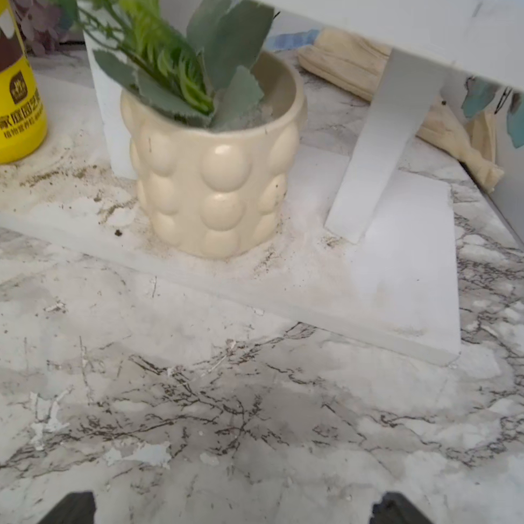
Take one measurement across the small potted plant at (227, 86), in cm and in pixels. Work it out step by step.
Real span ≈ 8.7 cm
Opposite edges: (128, 130), (284, 62)
Span in the image = √((284 − 128)² + (130 − 62)²) = 170 px
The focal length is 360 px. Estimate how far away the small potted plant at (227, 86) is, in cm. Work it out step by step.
Depth = focal length × real span / span in the image = 360 × 8.7 / 170 = 18.4 cm
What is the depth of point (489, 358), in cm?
22.7
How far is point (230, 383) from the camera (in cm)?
20.4
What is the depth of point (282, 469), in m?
0.183
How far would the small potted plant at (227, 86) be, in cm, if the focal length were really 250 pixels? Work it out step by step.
Depth = focal length × real span / span in the image = 250 × 8.7 / 170 = 12.8 cm
